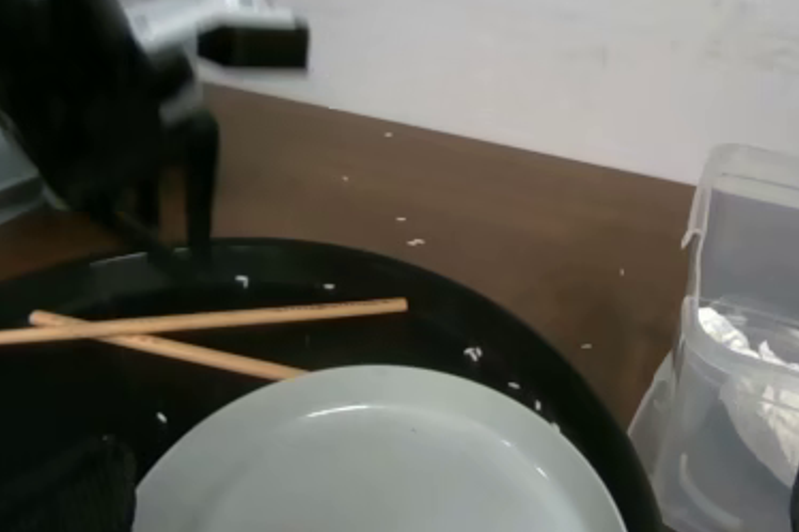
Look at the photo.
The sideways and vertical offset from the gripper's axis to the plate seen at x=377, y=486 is 4cm to the left and 15cm down.
